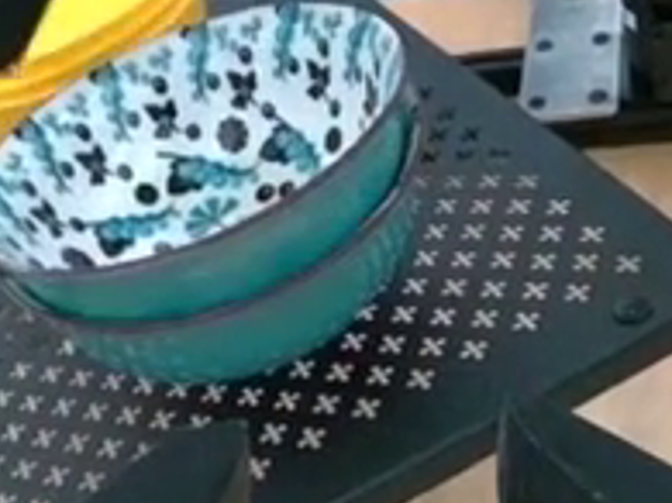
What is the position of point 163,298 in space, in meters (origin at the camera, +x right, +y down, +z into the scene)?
(-0.038, 0.010, 0.240)

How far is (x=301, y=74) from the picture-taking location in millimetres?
296

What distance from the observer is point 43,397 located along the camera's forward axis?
32.3 cm

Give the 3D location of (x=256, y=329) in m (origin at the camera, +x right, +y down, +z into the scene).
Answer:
(-0.019, 0.018, 0.254)

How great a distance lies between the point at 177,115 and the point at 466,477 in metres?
0.220

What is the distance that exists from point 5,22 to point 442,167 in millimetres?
139

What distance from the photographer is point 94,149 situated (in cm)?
29.1

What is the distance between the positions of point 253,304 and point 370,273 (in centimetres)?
3.6

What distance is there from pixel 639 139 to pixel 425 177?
0.258m

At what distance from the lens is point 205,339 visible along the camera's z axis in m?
0.252

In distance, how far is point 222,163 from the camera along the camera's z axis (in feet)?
0.993

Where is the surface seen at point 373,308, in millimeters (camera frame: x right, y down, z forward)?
(10, 16, 315)

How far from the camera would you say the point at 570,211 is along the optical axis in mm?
323

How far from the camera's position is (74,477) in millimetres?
296

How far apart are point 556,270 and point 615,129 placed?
0.937 feet

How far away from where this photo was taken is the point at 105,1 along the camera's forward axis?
0.372m

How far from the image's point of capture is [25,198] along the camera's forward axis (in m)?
0.275

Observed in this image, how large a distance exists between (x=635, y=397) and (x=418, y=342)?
192 mm
